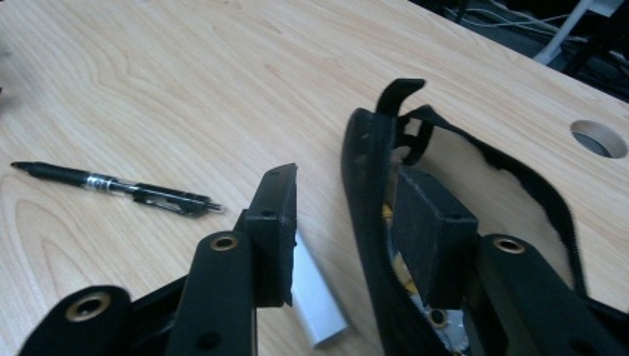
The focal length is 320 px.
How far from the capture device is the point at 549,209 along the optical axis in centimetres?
24.0

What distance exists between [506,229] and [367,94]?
6.53 inches

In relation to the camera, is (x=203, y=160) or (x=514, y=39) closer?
(x=203, y=160)

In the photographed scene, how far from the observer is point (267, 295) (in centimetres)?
7.6

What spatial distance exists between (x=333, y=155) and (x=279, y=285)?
0.622 feet

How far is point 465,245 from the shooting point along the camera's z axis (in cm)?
7.2

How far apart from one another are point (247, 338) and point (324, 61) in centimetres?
32.2

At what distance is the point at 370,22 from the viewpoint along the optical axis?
1.284 feet

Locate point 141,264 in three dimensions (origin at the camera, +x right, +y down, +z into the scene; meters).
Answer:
(-0.104, 0.052, 0.193)

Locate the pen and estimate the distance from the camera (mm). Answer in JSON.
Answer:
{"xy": [117, 184], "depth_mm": 214}

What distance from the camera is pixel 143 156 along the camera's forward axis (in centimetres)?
24.1

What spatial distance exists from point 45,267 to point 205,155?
11.8cm

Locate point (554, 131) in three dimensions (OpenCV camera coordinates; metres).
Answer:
(0.227, -0.044, 0.303)

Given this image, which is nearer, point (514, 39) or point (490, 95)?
point (490, 95)

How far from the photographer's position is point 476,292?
0.226ft

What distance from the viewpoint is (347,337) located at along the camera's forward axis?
0.179 metres

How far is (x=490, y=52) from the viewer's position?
377 mm

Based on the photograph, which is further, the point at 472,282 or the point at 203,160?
the point at 203,160
